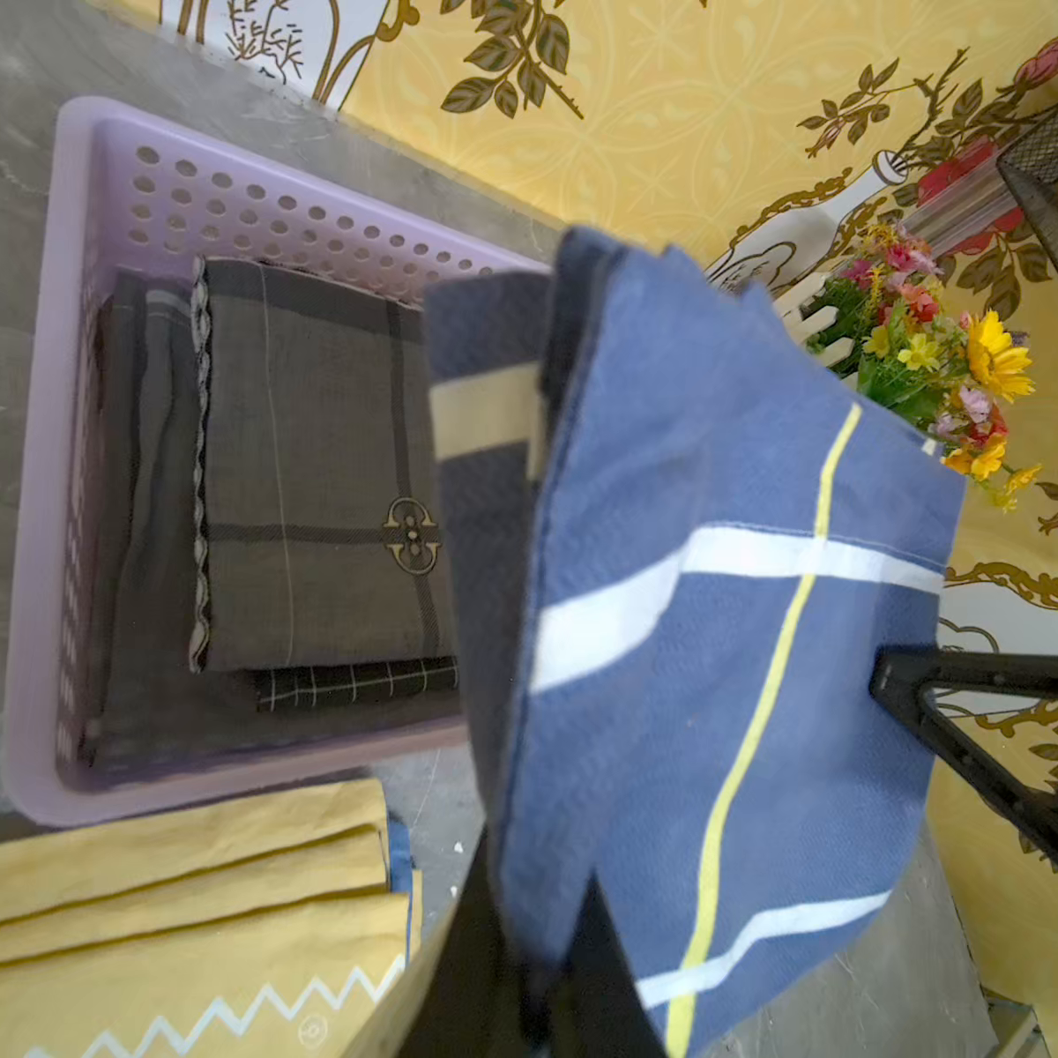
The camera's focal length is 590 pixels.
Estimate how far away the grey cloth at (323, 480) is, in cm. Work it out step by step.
Actual size ≈ 18.0 cm
Opposite edges: (323, 280), (323, 664)
Size in the image = 664 - 280 = 384 px
Distance from the camera = focal length · actual size / size in the image = 590 · 18.0 / 384 = 27.7 cm
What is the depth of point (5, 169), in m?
0.287
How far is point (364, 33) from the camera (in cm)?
42.0
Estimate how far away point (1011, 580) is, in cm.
60.9
